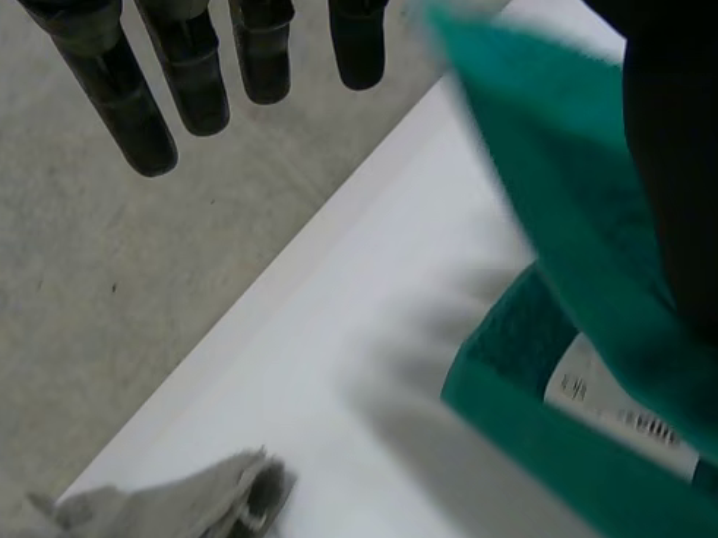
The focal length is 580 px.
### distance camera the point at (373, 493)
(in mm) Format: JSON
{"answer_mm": 196}

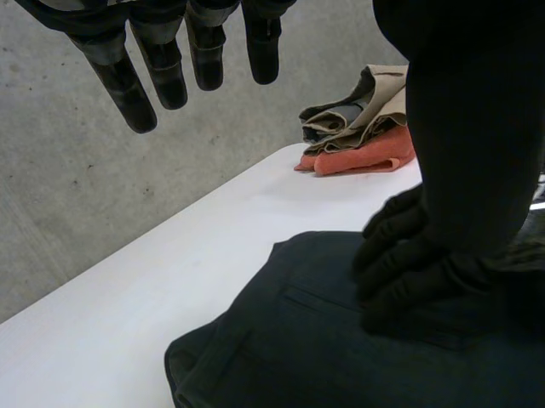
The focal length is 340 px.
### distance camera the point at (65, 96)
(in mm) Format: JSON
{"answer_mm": 587}

